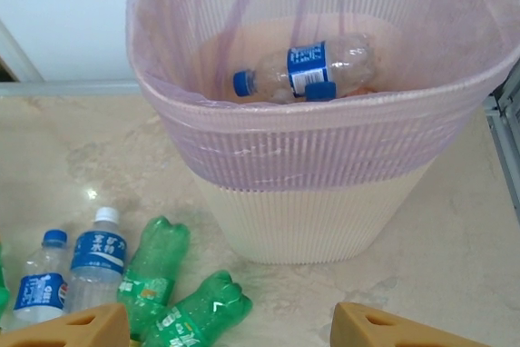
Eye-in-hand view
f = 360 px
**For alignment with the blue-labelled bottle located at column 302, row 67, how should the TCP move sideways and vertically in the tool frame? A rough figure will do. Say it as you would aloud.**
right: seventy-seven millimetres; up: seventeen millimetres

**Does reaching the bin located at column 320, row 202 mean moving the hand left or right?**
right

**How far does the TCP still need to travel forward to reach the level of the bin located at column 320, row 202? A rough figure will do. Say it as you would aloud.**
one hundred eighty-nine millimetres

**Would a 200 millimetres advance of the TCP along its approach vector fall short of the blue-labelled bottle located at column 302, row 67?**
yes

